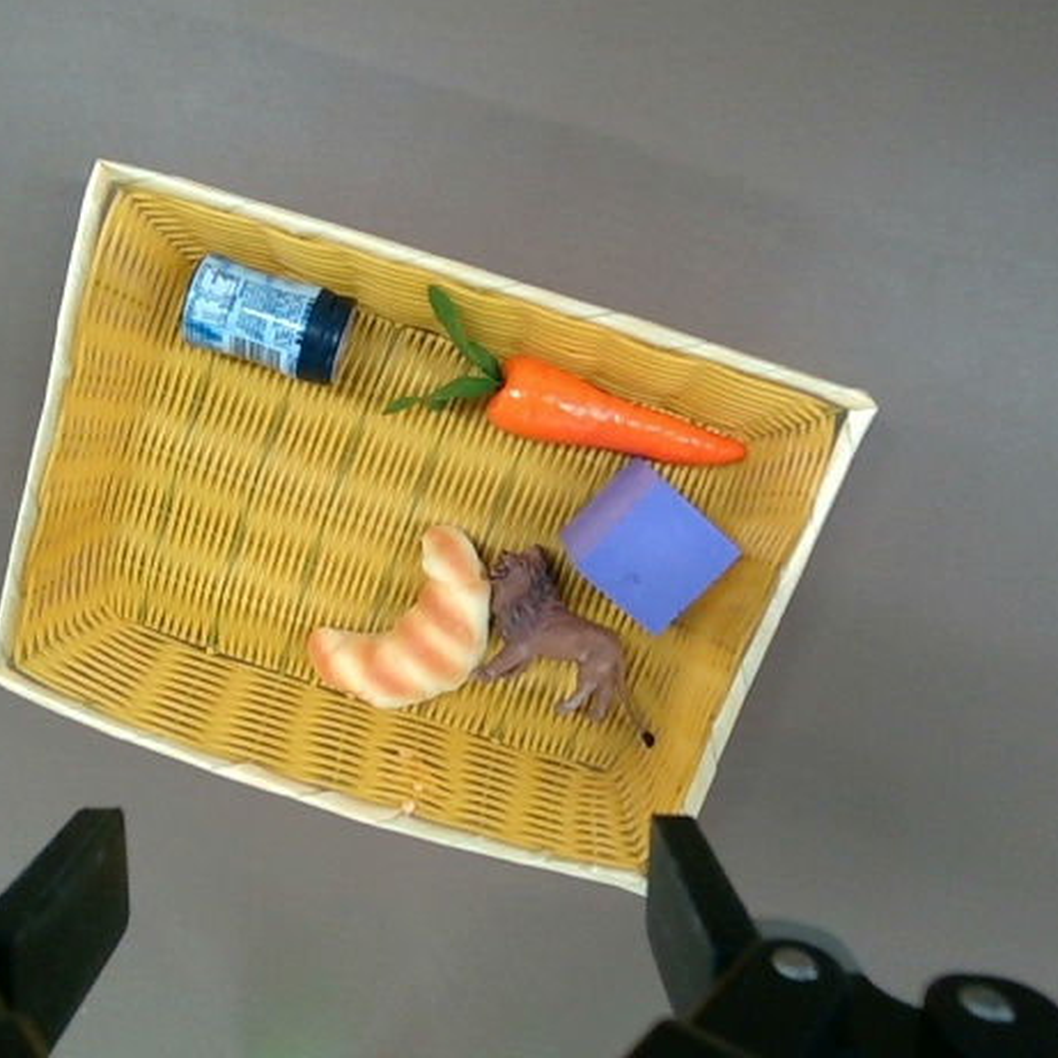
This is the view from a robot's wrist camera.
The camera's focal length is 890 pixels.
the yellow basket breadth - 15.0 inches
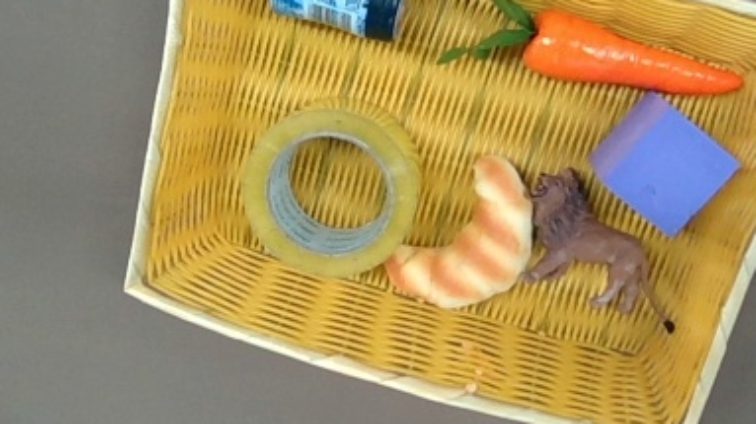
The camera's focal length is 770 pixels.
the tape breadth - 4.4 inches
